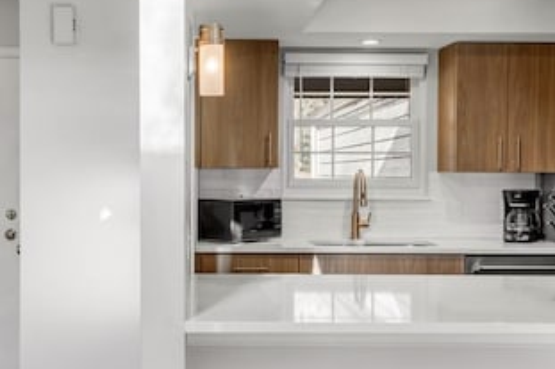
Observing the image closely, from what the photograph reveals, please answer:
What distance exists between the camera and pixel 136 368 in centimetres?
338

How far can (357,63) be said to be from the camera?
4633 mm

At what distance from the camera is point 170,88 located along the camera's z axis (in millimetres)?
1843

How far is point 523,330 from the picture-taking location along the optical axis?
1.94 m

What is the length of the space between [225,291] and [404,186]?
2708 mm

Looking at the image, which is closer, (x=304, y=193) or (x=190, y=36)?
(x=190, y=36)

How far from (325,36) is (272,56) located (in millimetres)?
345

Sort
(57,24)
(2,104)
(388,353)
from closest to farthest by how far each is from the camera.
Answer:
(388,353) → (57,24) → (2,104)

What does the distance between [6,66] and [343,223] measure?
2.40m

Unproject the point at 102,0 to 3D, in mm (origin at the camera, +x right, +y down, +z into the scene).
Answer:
(-853, -899, 3289)

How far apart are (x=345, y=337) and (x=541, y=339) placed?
1.85 feet

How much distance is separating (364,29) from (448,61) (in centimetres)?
66

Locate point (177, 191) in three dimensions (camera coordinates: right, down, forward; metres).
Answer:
(-0.27, 0.02, 1.86)

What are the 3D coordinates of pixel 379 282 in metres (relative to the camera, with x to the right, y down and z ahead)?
(0.35, 0.35, 2.57)

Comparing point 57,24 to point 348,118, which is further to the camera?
point 348,118

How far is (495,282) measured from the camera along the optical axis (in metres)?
2.64

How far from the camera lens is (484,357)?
7.24 ft

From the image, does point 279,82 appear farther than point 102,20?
Yes

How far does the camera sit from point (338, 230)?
4.67 m

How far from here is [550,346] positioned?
220 centimetres

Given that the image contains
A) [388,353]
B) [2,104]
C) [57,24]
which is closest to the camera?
[388,353]

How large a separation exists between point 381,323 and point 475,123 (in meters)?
2.78

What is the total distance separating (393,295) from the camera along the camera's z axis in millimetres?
2311
